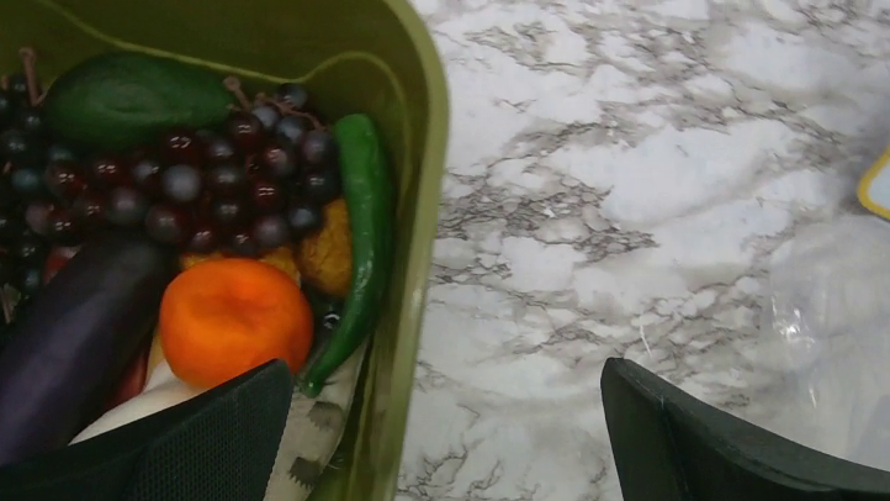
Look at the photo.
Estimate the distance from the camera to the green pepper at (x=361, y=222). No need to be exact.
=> Looks like 0.29 meters.
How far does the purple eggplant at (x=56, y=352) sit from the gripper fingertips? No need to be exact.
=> I estimate 0.21 meters.
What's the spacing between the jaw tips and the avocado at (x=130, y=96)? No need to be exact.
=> The gap is 0.25 meters.
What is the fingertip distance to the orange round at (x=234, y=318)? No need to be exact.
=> 0.14 meters in a straight line.
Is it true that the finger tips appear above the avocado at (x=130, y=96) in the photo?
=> No.
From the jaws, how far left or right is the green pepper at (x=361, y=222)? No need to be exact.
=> It's 0.05 meters left.
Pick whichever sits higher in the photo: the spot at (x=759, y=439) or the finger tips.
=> In the photo, the finger tips appear higher than the spot at (x=759, y=439).
